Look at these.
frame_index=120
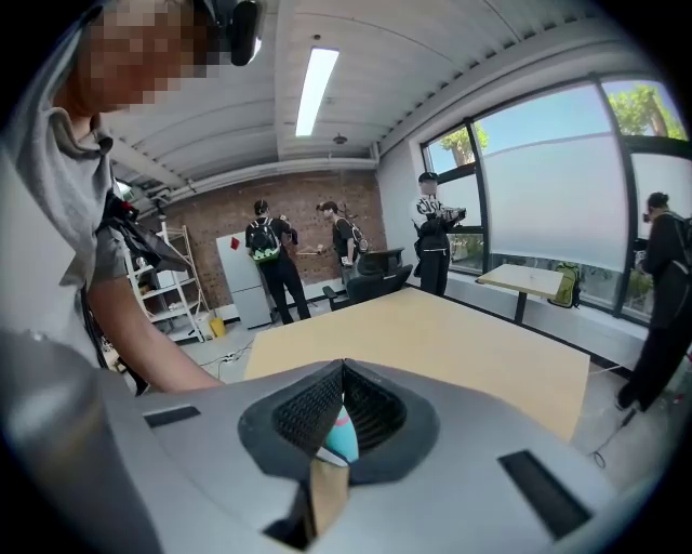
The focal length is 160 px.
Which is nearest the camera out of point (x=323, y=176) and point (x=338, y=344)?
point (x=338, y=344)
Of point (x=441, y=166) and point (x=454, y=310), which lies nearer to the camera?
point (x=454, y=310)
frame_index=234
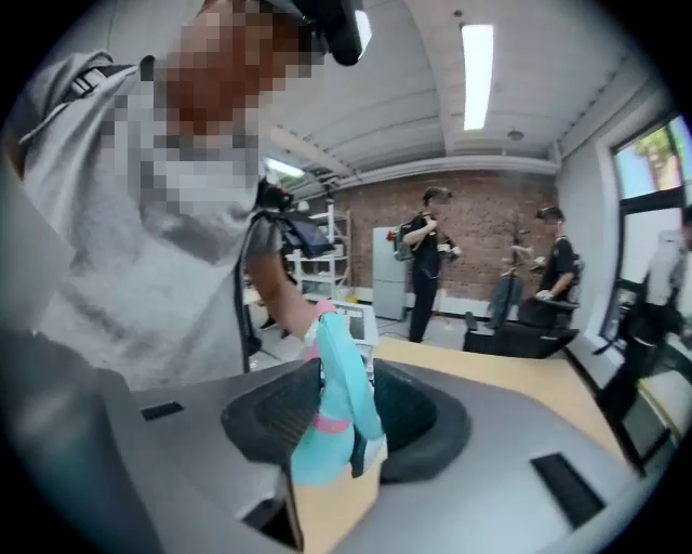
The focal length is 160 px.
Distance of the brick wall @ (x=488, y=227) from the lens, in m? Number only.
1.91
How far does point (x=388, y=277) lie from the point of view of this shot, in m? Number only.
2.32
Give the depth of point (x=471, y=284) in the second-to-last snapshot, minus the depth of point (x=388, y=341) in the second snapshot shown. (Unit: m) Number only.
1.09
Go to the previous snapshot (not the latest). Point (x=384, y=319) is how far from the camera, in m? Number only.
0.74
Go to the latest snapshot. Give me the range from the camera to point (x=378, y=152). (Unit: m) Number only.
2.07
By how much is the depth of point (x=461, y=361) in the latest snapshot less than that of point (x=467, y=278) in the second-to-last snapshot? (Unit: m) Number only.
1.43
